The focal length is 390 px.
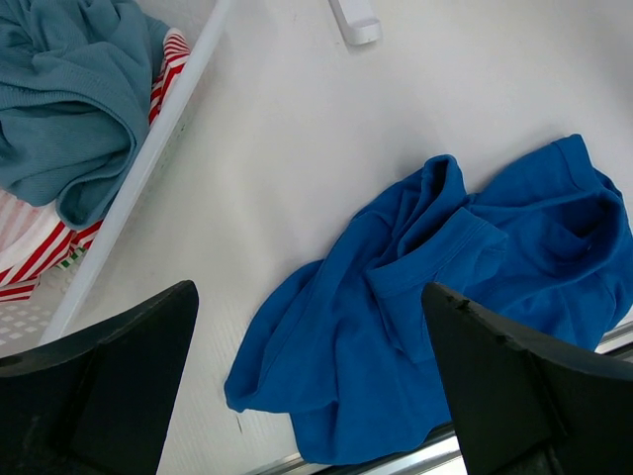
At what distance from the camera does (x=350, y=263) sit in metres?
0.339

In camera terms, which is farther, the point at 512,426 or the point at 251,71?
the point at 251,71

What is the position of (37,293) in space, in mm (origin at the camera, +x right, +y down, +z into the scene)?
(-248, 46, 337)

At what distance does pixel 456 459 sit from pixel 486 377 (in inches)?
11.91

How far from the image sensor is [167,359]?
118 mm

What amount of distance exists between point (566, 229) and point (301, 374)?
0.266 metres

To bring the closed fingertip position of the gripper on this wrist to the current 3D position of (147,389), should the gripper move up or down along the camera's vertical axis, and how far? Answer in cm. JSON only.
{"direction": "down", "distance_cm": 2.1}

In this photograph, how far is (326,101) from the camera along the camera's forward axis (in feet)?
1.230

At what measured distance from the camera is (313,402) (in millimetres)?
325

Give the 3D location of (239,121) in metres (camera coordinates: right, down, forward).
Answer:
(-0.076, -0.116, 0.373)

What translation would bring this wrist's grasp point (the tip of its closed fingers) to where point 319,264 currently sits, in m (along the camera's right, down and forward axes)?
(0.004, 0.002, 0.202)

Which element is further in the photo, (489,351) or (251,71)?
(251,71)

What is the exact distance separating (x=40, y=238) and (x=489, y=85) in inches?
16.23

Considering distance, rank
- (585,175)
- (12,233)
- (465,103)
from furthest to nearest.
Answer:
(465,103), (585,175), (12,233)

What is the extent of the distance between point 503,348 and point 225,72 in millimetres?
373

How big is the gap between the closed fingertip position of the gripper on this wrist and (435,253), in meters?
0.170

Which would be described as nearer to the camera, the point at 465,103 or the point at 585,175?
the point at 585,175

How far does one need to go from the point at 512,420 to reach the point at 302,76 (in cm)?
36.0

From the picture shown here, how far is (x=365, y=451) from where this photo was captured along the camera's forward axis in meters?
0.333

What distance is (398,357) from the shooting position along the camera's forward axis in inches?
12.99

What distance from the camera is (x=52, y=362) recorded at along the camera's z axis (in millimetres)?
72

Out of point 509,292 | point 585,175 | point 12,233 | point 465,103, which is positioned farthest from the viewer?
point 465,103

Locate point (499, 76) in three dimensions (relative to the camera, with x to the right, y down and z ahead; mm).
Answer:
(180, -163, 378)

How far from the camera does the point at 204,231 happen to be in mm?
361

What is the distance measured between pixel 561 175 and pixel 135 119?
1.170ft

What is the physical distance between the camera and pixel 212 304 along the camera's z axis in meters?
0.354

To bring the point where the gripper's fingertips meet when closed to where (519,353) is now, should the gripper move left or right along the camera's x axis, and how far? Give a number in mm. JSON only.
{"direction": "right", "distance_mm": 45}
